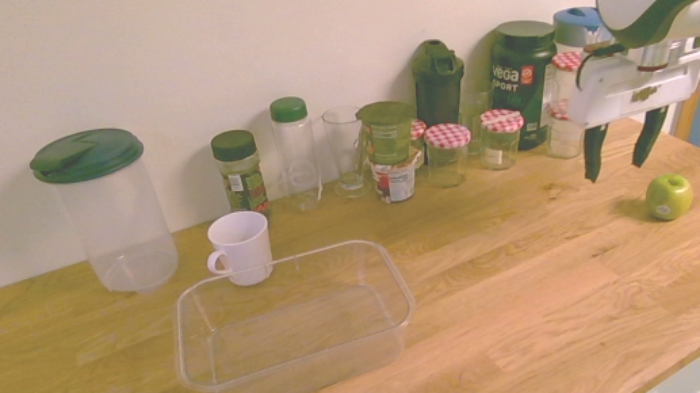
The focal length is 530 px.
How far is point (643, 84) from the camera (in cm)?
67.6
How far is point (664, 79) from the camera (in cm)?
68.8
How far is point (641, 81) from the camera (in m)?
0.673
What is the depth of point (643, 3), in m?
0.487
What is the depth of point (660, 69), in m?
0.652
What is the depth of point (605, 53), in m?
0.636
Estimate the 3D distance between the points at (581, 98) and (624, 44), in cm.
11.9
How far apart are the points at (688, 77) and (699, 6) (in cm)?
23.2
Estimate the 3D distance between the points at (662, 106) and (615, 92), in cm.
10.8
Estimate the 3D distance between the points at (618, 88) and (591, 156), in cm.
10.3
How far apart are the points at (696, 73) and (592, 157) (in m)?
0.169
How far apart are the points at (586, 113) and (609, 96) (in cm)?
3.6
